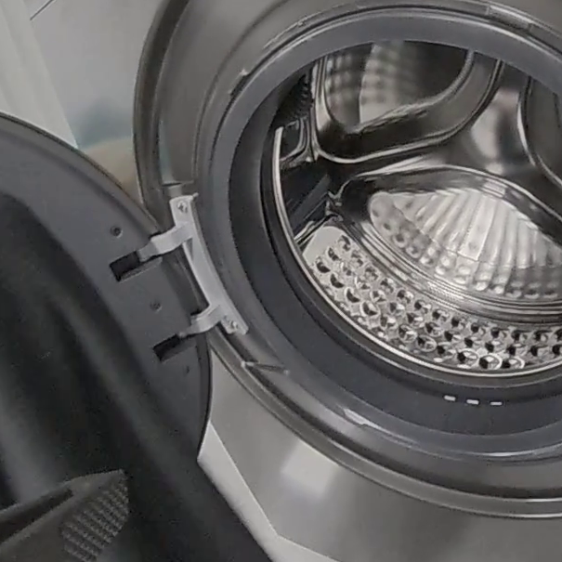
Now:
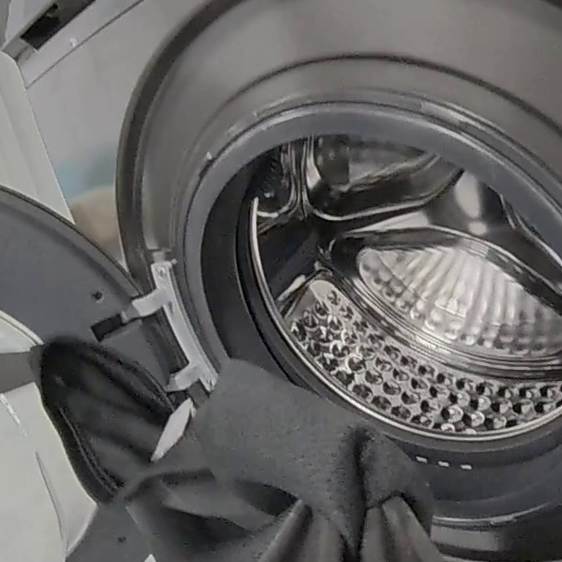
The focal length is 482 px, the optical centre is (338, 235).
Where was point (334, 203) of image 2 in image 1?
[345, 146]
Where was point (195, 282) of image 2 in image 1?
[221, 216]
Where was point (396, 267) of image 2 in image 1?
[406, 211]
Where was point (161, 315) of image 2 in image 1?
[180, 253]
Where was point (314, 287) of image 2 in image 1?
[323, 233]
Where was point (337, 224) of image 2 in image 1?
[348, 167]
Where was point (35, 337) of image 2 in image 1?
hidden
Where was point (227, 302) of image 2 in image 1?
[248, 241]
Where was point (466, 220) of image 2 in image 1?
[483, 160]
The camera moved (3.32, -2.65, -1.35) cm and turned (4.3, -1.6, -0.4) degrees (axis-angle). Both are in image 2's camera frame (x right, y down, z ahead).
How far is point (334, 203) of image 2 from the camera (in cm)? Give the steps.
Same point in image 1: (345, 146)
Lens distortion: small
With the camera's turn undone = (345, 146) rotated by (-4.3, 1.6, 0.4) degrees = (359, 183)
Shift in x = 359 - 334 = 25 px
Pixels from centre = 359 - 338 = 21 px
Depth = (focal length * move right - pixels from centre * move ahead) / shift = (482 * 3.32 - 21 * (-1.35)) / 25 = (1600.24 - (-28.35)) / 25 = 1628.59 / 25 = 65.1 cm
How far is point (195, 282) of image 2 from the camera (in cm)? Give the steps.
Same point in image 1: (221, 216)
Lens distortion: small
With the camera's turn undone = (221, 216) rotated by (-4.3, 1.6, 0.4) degrees = (235, 251)
Shift in x = 235 - 195 = 40 px
Pixels from centre = 235 - 338 = -103 px
Depth = (focal length * move right - pixels from centre * move ahead) / shift = (482 * 3.32 - (-103) * (-1.35)) / 40 = (1600.24 - 139.05) / 40 = 1461.19 / 40 = 36.5 cm
